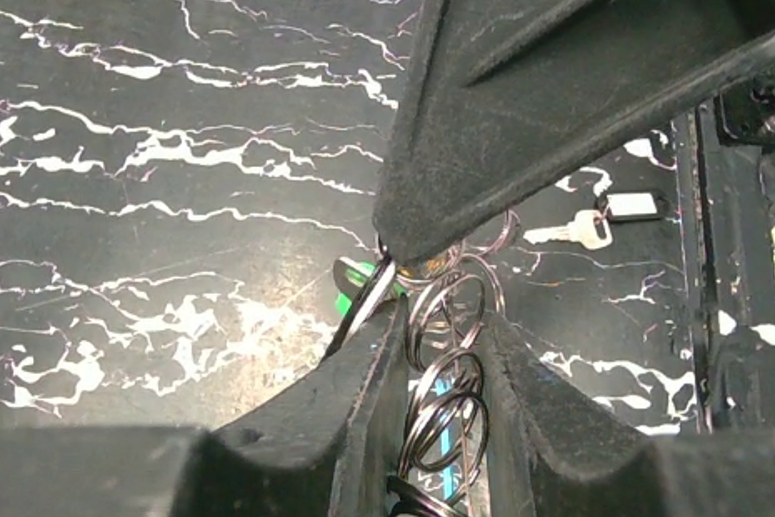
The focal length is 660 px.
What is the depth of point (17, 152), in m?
0.355
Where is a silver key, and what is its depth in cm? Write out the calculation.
Position in the image: (587, 229)
Edges: (529, 230), (610, 230)
Span in the image = 610 - 529 = 81 px
Real span: about 5.0 cm
Depth = focal length * real span / span in the image = 660 * 5.0 / 81 = 40.7 cm
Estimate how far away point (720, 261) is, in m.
0.396
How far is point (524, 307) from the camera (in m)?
0.362
